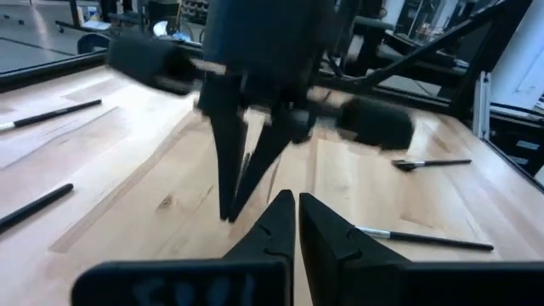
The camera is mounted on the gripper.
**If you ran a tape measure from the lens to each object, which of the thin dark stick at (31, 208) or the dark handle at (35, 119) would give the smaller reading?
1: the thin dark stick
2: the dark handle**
1: the thin dark stick

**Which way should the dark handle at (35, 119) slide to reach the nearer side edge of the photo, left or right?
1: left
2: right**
1: left

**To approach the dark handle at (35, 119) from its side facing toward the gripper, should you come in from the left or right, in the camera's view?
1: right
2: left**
1: right

